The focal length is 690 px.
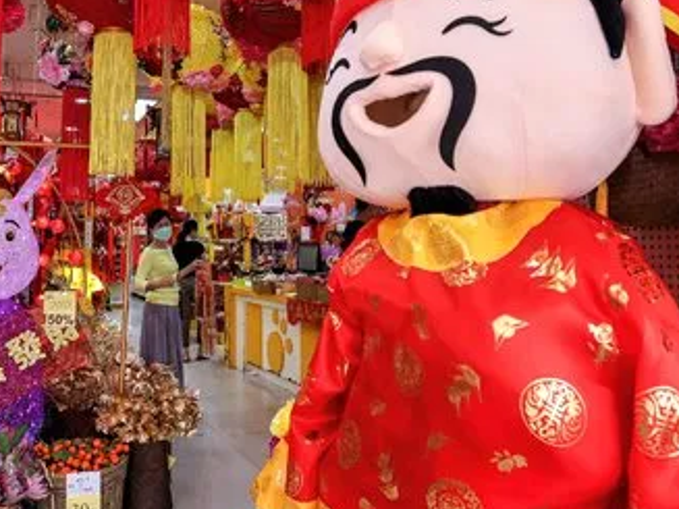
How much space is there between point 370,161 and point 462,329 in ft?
0.99

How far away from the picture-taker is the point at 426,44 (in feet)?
3.39

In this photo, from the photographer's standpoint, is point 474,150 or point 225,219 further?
point 225,219

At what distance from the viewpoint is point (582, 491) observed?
971 millimetres

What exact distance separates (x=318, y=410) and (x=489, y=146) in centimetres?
57

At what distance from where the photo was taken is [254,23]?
2973 mm

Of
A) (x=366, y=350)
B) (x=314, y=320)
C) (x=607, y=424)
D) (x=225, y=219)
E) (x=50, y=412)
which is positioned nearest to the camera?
(x=607, y=424)

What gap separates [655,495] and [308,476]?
0.58m

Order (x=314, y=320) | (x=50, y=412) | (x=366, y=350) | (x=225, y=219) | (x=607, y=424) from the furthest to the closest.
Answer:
(x=225, y=219) → (x=314, y=320) → (x=50, y=412) → (x=366, y=350) → (x=607, y=424)

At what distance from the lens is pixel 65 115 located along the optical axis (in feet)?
13.1

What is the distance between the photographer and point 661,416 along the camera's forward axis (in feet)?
3.03

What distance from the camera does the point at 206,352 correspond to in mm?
7964

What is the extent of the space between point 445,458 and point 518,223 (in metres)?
0.35

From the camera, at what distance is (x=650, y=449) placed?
0.92 meters

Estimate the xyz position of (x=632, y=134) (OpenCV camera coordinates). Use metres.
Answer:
(0.42, -0.18, 1.09)

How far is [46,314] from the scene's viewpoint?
287 centimetres

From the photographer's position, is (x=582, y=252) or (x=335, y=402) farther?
(x=335, y=402)

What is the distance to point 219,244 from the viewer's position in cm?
1121

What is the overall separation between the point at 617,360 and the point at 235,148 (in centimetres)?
368

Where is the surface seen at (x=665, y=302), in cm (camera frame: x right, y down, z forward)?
(43, 6, 102)

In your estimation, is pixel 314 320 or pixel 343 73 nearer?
pixel 343 73

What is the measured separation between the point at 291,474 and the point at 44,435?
257 centimetres

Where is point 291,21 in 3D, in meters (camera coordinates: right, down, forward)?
(-0.21, -1.02, 2.98)
